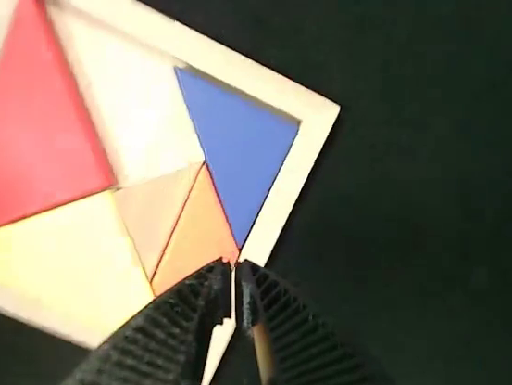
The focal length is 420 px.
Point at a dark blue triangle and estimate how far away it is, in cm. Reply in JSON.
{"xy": [240, 148], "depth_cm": 15.1}
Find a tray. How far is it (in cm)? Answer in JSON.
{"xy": [315, 117], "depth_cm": 15.1}
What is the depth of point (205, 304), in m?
0.110
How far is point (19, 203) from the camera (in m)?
0.155
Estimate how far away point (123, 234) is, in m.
0.159
